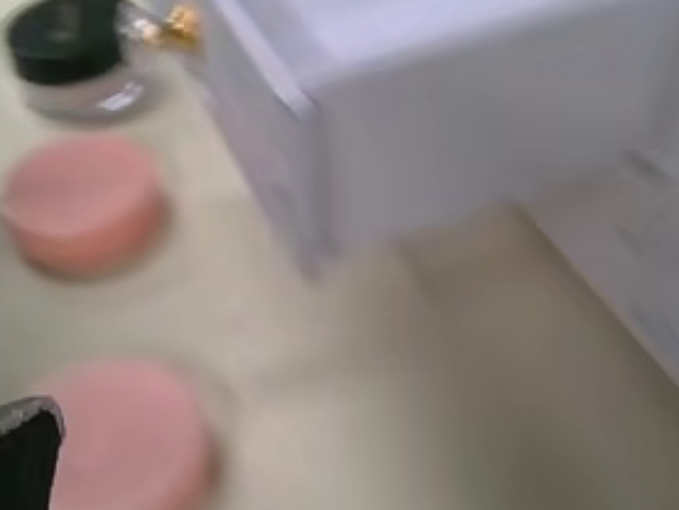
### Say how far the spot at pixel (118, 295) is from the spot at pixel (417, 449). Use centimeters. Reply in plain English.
11.1 cm

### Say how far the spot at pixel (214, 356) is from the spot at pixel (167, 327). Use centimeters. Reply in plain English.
2.0 cm

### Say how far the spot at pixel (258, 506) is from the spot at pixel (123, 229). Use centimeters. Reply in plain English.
11.2 cm

